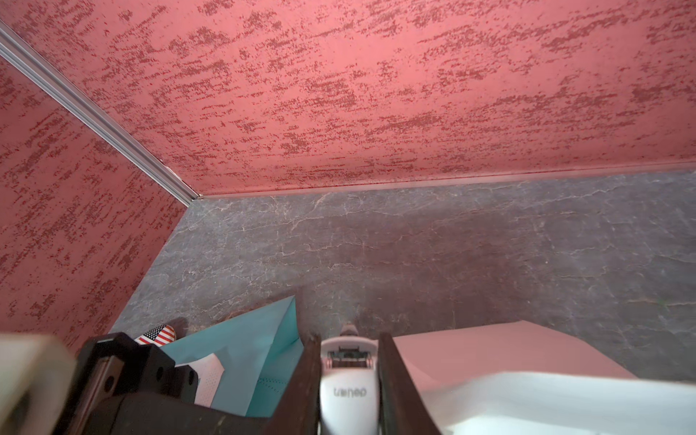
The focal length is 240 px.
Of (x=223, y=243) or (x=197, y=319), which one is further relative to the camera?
(x=223, y=243)

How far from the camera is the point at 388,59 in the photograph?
0.336m

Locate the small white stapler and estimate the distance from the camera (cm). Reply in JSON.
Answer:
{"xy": [348, 392], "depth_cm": 6.6}

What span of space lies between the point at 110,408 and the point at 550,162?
22.36 inches

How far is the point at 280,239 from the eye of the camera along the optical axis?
52.3 centimetres

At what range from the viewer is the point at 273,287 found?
0.462 metres

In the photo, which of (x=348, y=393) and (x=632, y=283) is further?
(x=632, y=283)

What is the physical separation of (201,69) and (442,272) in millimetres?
501

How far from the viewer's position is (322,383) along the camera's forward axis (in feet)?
0.228

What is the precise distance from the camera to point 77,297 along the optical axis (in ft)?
1.714

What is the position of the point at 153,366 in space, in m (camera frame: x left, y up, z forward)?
(0.104, -0.078, 0.132)

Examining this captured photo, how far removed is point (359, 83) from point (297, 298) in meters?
0.347

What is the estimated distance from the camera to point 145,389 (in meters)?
0.125

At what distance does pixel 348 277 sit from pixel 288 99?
0.999 feet

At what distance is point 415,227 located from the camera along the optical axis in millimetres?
436

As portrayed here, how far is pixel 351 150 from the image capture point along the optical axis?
481 mm

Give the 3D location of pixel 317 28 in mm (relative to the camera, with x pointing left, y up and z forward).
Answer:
(34, 228, 323)

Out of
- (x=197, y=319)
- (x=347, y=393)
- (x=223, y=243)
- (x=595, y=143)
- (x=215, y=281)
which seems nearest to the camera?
(x=347, y=393)
